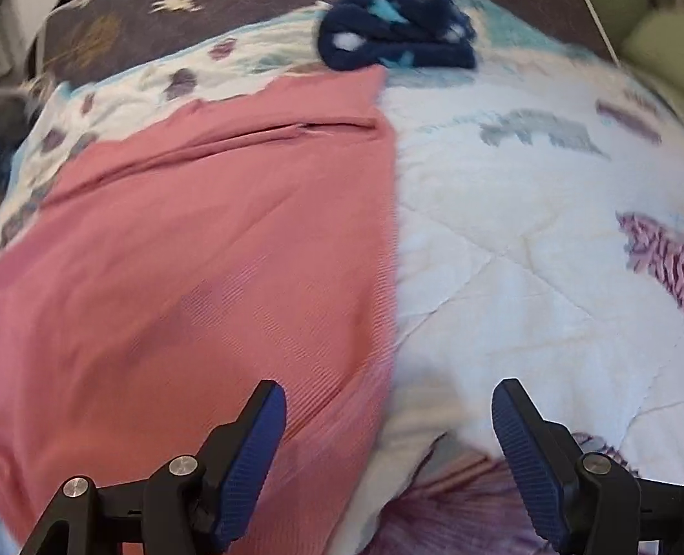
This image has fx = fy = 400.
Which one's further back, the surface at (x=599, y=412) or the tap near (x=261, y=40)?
No tap in view.
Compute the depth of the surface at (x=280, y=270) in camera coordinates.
~0.192 m.
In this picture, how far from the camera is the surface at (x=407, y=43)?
~0.435 m.
